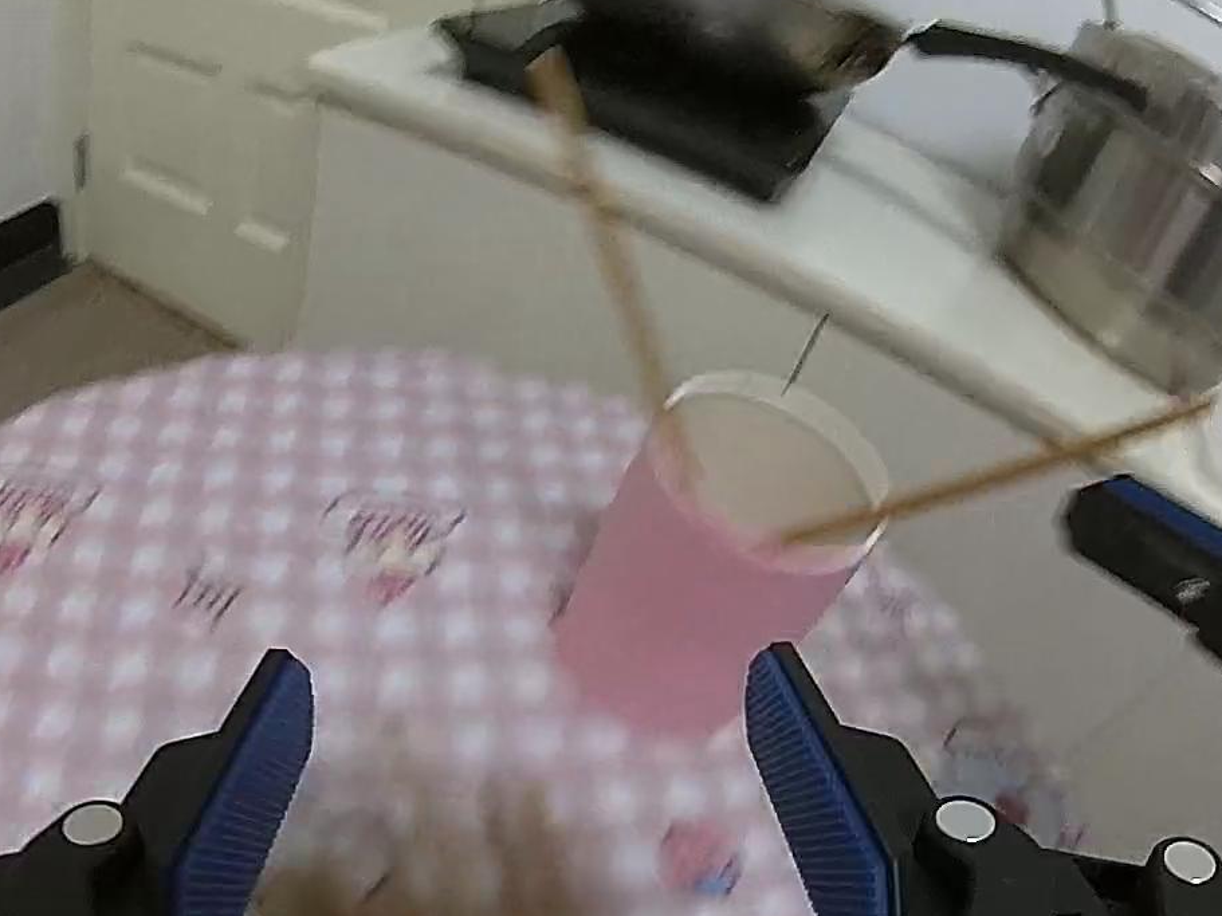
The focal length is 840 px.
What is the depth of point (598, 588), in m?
0.271
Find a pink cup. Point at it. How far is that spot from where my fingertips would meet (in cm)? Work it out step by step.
Where the fingertips would meet: at (529, 665), depth ≈ 13.1 cm
Pink cup: at (683, 586), depth ≈ 23.4 cm
Ahead = object depth - fingertip depth = 23.4 - 13.1 = 10.3 cm
Right of the fingertips ≈ 4.4 cm
Down from the fingertips ≈ 0.5 cm
Straight-line distance = sqrt(ahead^2 + right^2 + down^2) = sqrt(10.3^2 + 4.4^2 + 0.5^2) = 11.2 cm
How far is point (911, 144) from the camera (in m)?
0.810
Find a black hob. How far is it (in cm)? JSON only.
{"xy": [750, 138], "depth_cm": 50.5}
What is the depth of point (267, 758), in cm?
9.6
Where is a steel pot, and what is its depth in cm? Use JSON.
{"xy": [742, 12], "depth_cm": 50.0}
